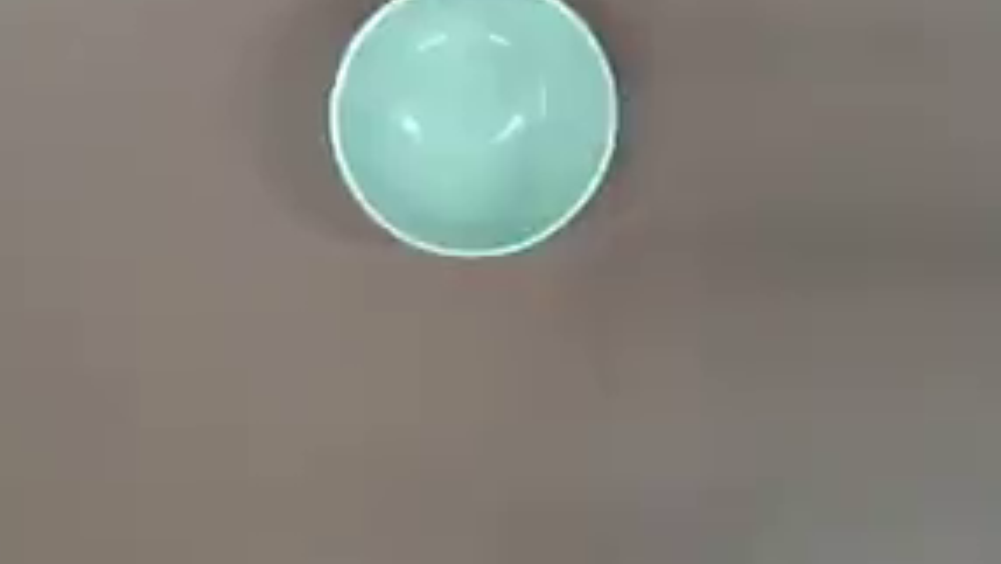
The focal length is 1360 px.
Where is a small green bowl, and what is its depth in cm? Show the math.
Position in the image: (477, 113)
Endpoints: (330, 115), (621, 115)
Span in the image = 621 − 330 = 291 px
True span ≈ 12.4 cm
Depth = focal length × true span ÷ span in the image = 1360 × 12.4 ÷ 291 = 58.0 cm
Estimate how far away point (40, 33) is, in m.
0.618
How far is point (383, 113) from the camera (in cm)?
60.5
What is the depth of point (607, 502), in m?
0.661
